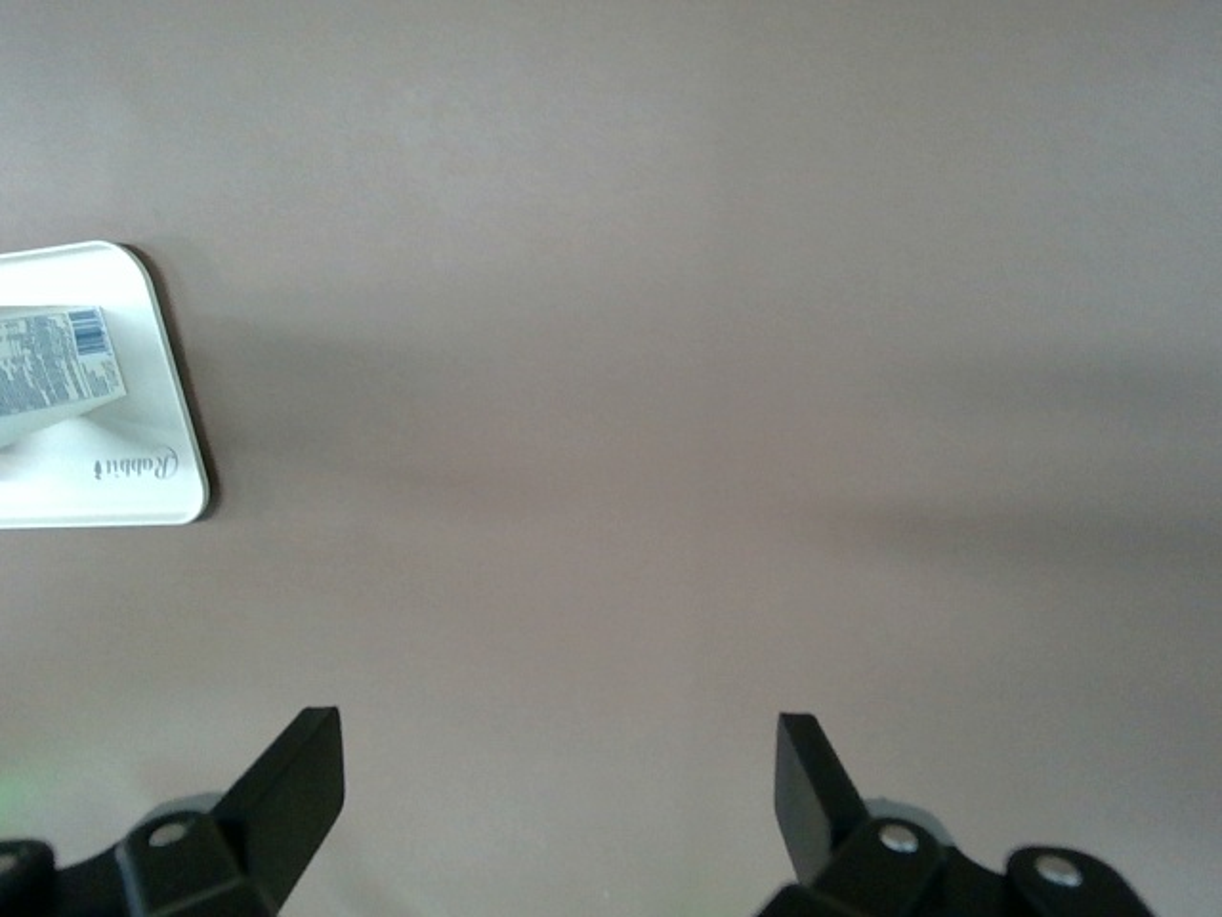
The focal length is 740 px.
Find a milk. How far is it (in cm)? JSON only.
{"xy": [50, 371], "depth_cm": 52.6}
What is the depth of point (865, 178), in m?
0.42
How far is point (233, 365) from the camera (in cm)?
54.9
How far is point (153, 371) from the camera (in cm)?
56.4
